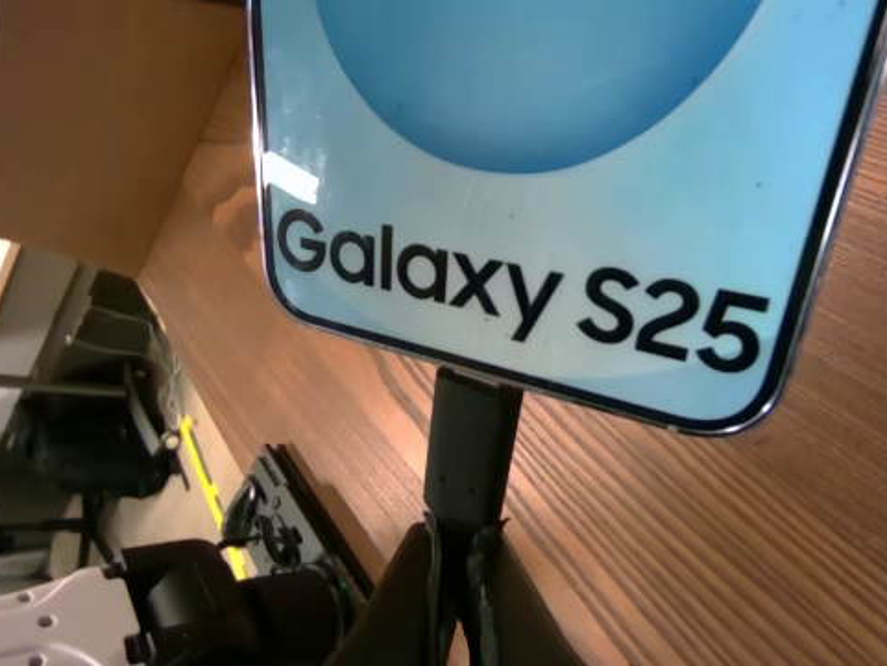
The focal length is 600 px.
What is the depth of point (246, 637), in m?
0.315
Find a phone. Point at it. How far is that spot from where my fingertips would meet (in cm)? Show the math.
Where the fingertips would meet: pixel (456, 551), depth ≈ 9.5 cm
Phone: pixel (557, 167), depth ≈ 6.5 cm
Forward = object depth − fingertip depth = 6.5 − 9.5 = -3.0 cm
Right of the fingertips ≈ 1.1 cm
Down from the fingertips ≈ -5.3 cm
Distance = √(forward² + right² + down²) = √((-3.0)² + 1.1² + (-5.3)²) = 6.2 cm
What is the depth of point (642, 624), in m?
0.302
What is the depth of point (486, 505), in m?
0.088
